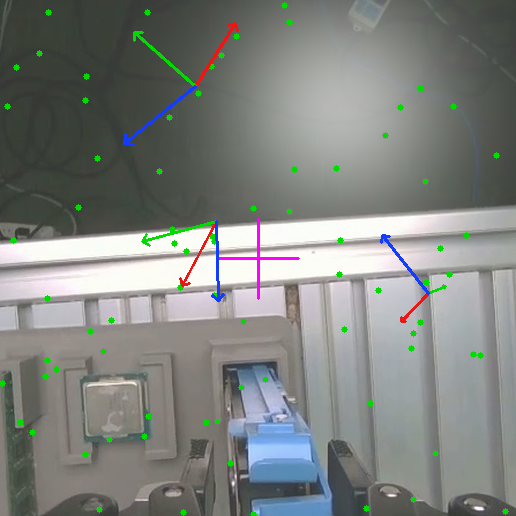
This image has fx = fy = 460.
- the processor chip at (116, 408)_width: 4 cm
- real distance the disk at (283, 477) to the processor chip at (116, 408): 15 cm
